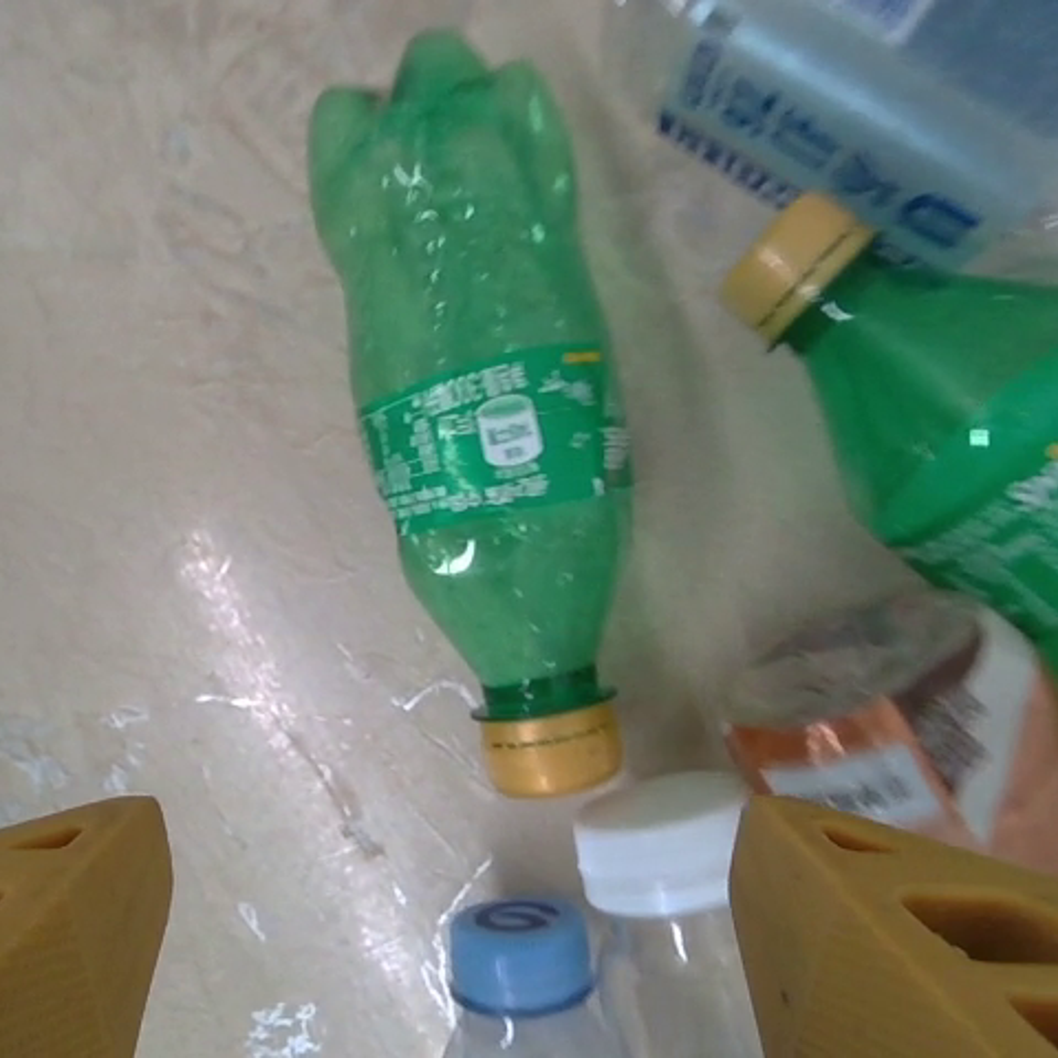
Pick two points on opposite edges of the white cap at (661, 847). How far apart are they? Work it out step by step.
True span ≈ 3.0 cm
Edge pixels: (661, 776), (661, 918)
Apparent span = 918 − 776 = 142 px
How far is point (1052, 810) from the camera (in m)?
0.149
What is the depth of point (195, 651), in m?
0.240
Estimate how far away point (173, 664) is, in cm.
24.1
